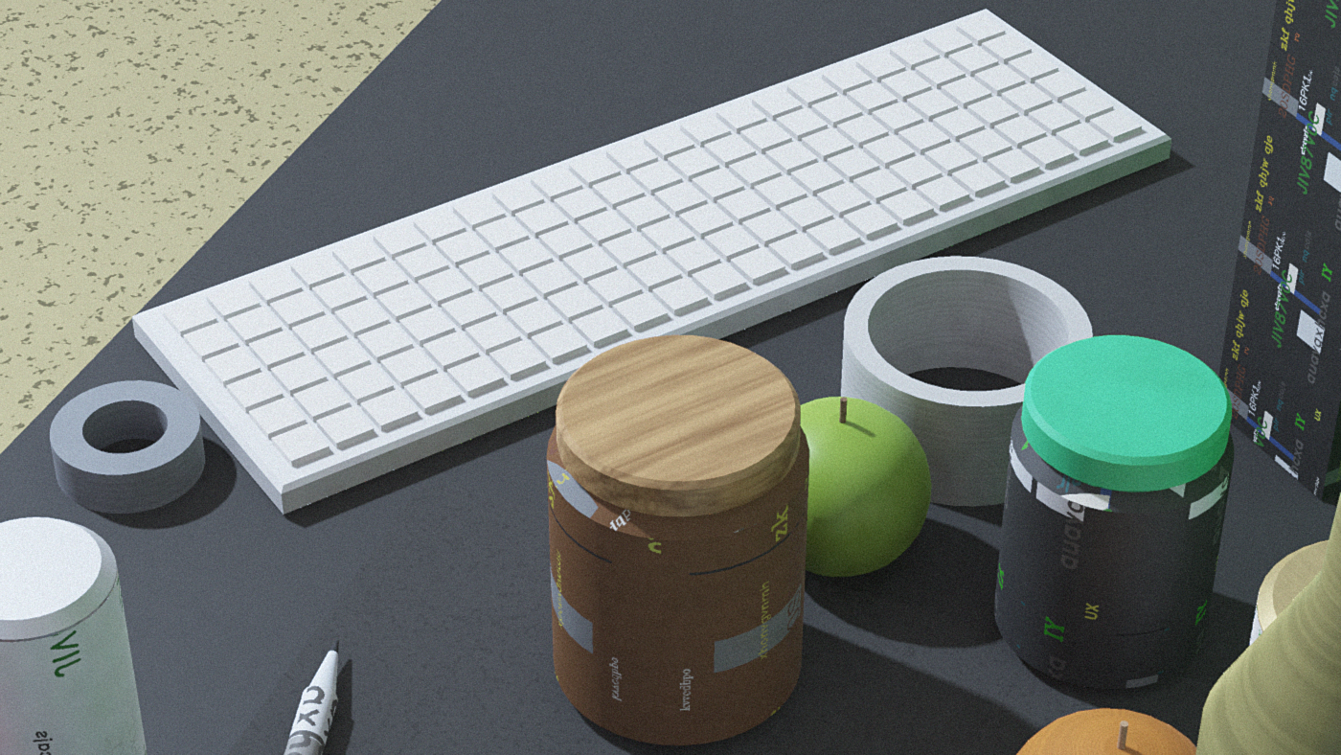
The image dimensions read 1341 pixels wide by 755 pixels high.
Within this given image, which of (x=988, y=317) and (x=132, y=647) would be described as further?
(x=988, y=317)

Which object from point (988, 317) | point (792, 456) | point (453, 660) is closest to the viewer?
point (792, 456)

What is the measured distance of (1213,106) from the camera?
128.0cm

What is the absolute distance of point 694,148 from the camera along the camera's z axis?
1228 millimetres

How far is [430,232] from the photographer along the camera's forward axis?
117.3 cm

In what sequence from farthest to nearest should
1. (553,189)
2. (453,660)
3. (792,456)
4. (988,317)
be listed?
(553,189), (988,317), (453,660), (792,456)

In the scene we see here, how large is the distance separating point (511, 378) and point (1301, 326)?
0.300 meters

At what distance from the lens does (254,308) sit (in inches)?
44.68

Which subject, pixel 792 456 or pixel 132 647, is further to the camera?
pixel 132 647

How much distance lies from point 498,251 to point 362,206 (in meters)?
0.082

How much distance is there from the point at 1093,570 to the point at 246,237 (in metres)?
0.426

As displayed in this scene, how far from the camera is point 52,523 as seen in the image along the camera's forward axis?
2.794 feet

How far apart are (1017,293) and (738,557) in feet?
0.777

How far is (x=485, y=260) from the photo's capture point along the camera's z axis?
1157 mm

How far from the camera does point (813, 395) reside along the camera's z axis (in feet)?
3.660

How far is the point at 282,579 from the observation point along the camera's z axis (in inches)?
40.60

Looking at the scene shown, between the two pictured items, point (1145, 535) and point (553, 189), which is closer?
point (1145, 535)

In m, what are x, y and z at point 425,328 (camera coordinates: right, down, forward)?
(-0.097, -0.020, 1.121)

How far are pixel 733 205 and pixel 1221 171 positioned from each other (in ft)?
0.726

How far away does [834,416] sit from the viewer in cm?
100.8

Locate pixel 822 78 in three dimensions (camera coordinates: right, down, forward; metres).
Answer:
(0.068, -0.134, 1.270)

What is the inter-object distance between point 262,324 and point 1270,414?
0.393 meters

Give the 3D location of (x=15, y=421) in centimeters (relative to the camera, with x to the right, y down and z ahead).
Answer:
(-54.1, 3.6, 234.6)
